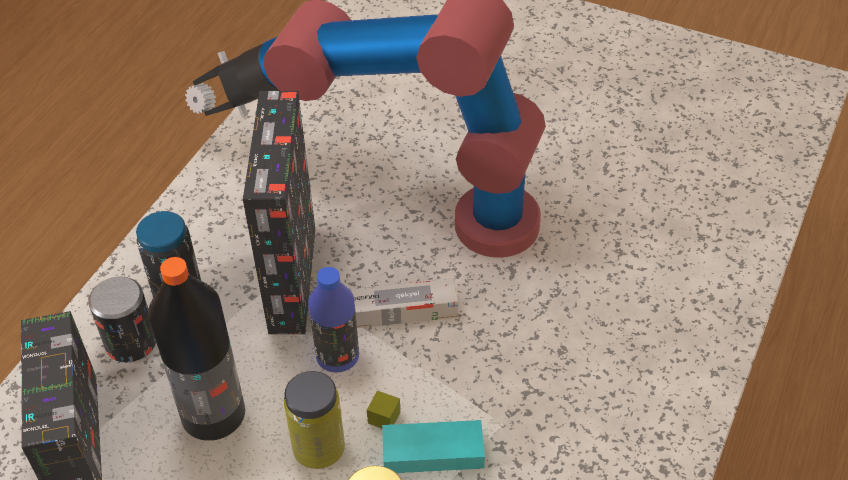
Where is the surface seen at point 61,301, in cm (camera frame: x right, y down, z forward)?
(-82.6, 14.0, 266.2)

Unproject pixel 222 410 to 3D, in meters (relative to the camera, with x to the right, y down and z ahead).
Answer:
(-0.264, 0.223, 1.528)

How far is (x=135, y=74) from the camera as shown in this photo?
10.430ft

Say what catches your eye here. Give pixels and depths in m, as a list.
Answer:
- box [405, 303]: 1.669 m

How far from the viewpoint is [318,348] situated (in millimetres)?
1611

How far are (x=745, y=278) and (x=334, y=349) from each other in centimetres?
62.6

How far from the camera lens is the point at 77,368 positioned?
149.9 cm

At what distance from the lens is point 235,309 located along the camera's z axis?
1716 mm

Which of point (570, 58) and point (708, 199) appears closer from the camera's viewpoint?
point (708, 199)

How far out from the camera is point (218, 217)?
6.030 ft

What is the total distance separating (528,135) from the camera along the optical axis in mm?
1647

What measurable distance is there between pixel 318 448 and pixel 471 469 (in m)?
0.205

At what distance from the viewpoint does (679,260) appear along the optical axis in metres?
1.767

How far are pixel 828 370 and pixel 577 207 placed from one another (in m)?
0.973

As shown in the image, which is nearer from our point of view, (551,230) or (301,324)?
(301,324)

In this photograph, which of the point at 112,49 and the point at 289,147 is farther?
the point at 112,49

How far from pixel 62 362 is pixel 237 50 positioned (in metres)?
1.896

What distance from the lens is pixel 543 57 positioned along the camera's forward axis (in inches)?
81.98
